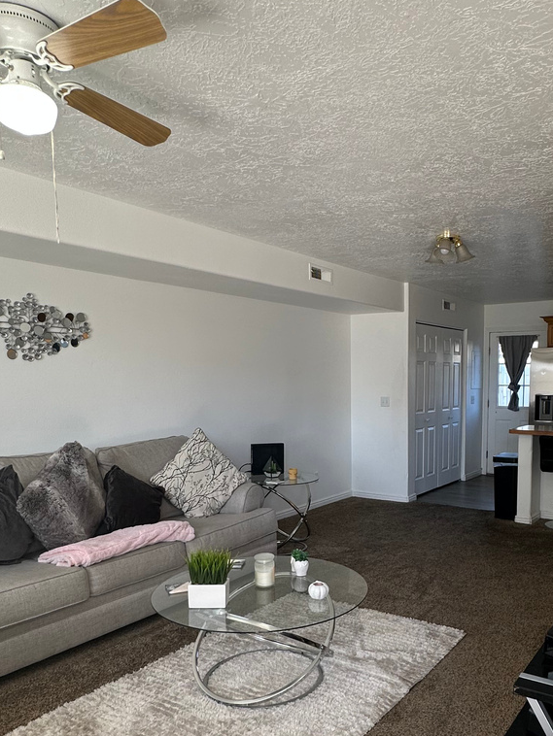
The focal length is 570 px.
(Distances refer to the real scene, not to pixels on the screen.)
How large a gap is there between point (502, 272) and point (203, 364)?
10.3 feet

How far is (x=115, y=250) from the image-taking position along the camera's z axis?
3744 mm

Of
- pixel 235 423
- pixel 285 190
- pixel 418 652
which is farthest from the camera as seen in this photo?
pixel 235 423

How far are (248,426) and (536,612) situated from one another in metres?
3.13

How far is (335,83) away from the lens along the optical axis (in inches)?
85.7

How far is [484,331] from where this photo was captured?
26.8 feet

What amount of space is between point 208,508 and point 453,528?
2440 millimetres

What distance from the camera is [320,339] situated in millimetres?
6357

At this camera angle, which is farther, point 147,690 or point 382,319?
point 382,319

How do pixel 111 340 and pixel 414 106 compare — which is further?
pixel 111 340

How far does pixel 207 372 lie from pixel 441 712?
11.6 ft

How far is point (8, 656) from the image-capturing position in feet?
8.93

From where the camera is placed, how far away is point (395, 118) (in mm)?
2440

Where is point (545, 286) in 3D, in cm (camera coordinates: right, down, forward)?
(325, -93, 659)

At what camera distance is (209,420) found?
5154 millimetres

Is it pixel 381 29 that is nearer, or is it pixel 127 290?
pixel 381 29

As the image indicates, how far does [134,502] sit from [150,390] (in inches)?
46.6

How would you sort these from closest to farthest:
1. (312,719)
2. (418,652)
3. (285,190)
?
1. (312,719)
2. (418,652)
3. (285,190)

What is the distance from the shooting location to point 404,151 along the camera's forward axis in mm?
2784

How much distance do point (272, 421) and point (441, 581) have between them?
2.50 m

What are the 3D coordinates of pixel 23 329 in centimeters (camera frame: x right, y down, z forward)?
(-155, -19, 402)

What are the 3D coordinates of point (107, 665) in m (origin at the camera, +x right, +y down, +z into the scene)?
(-0.82, 1.51, 2.83)

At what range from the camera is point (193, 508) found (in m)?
4.08
